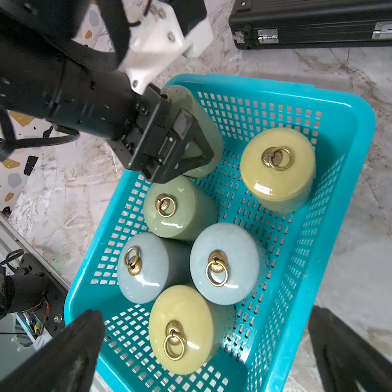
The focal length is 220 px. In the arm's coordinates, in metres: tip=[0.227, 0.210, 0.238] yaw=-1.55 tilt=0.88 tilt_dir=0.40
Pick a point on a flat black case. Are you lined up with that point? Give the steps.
Flat black case: pixel (339, 20)
Where the gripper would land if lowered straight down: (277, 292)
Offset right in the picture ~ 0.119 m
Offset up in the picture ~ 0.326 m
Picture right, in the arm's axes = (cos(yaw), sin(yaw)) = (cos(-1.55), sin(-1.55)) = (0.021, -1.000)
Picture up, in the arm's axes = (-sin(yaw), cos(yaw)) = (1.000, 0.021)
Move = offset right * picture right + offset up * picture up = 0.119 * (0.021, -1.000) + 0.326 * (1.000, 0.021) = (0.328, -0.112) m
Goal = tip + move = (0.227, 0.210) + (0.328, -0.112) = (0.555, 0.098) m
Distance to move = sqrt(0.328**2 + (-0.112)**2) = 0.347 m
Lined up (within 0.02 m)? 0.347 >= 0.02, so no
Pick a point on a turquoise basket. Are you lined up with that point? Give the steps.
Turquoise basket: pixel (364, 112)
Where the gripper would land if lowered straight down: (277, 292)
Offset right in the picture ~ 0.105 m
Offset up in the picture ~ 0.151 m
Picture right, in the arm's axes = (cos(yaw), sin(yaw)) = (cos(-1.55), sin(-1.55)) = (0.021, -1.000)
Picture up, in the arm's axes = (-sin(yaw), cos(yaw)) = (1.000, 0.021)
Move = offset right * picture right + offset up * picture up = 0.105 * (0.021, -1.000) + 0.151 * (1.000, 0.021) = (0.153, -0.102) m
Goal = tip + move = (0.227, 0.210) + (0.153, -0.102) = (0.380, 0.108) m
Distance to move = sqrt(0.153**2 + (-0.102)**2) = 0.184 m
Lined up (within 0.02 m)? 0.184 >= 0.02, so no
